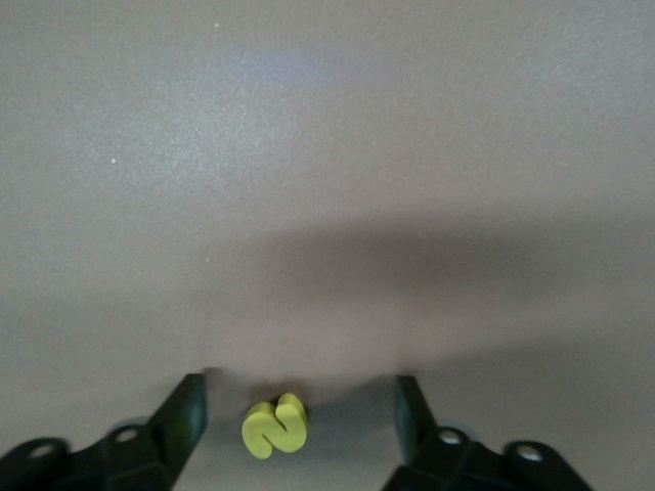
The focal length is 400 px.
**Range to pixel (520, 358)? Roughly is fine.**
About 0.15m from the camera.

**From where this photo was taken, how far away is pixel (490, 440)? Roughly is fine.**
Roughly 0.16m from the viewpoint.

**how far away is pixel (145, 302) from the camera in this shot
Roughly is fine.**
About 0.15m.

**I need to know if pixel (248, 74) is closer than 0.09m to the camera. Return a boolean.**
False

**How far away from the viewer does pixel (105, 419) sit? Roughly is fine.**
It's about 0.16m away.

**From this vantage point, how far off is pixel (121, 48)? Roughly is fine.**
Pixel (121, 48) sits about 0.14m away.

